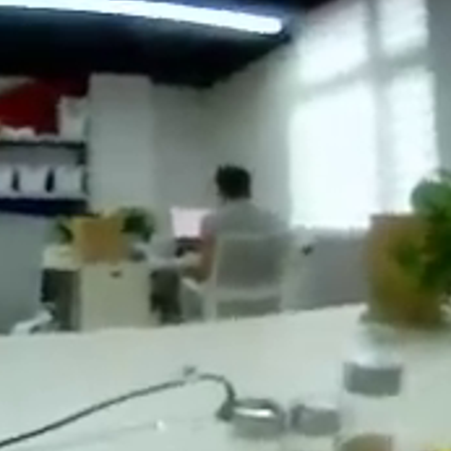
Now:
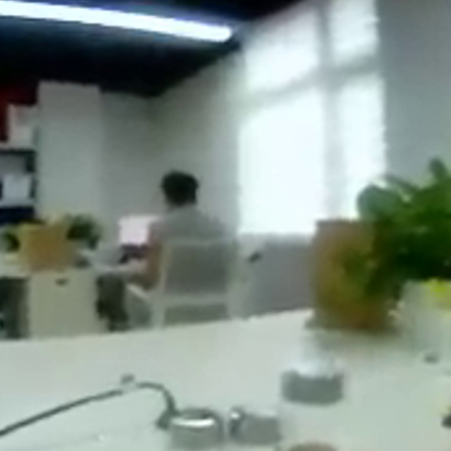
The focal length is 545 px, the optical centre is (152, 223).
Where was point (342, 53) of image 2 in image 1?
[393, 45]
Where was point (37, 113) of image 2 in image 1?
[88, 105]
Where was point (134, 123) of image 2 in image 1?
[186, 116]
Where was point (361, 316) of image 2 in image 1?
[415, 310]
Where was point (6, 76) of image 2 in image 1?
[58, 69]
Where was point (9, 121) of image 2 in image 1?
[60, 113]
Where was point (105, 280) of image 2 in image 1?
[160, 272]
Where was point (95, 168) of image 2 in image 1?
[147, 160]
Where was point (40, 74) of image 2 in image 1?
[91, 66]
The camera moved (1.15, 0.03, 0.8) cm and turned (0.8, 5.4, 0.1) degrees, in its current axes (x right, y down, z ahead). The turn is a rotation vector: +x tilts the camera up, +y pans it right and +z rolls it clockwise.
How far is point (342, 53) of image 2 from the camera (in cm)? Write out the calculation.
In image 1: (393, 45)
Lens distortion: too large to triangulate
Estimated depth ≈ 345.3 cm
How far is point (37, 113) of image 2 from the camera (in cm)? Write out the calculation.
In image 1: (88, 105)
Lens distortion: small
Corrected for the turn = (88, 105) rotated by (-0.8, -5.4, -0.1) degrees = (35, 111)
Parallax in x = 35 − 37 = -2 px, too small to triangulate
Estimated depth ≈ 533.8 cm
